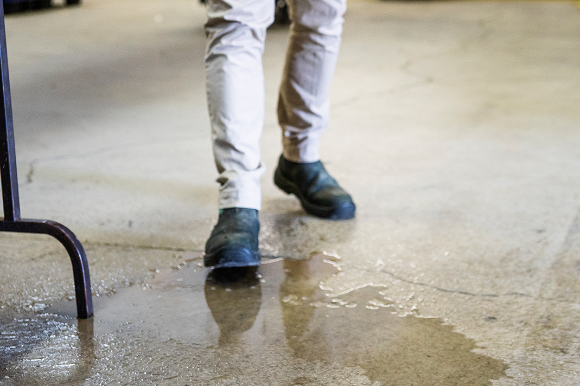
Quick one: is the black work boot at (314, 189) under 0.052 metres wide?
A) Yes B) No
B
how far is the boot sole at (312, 207) from the black work boot at (314, 189) in real life
A) 0.04 metres B) 0.03 metres
A
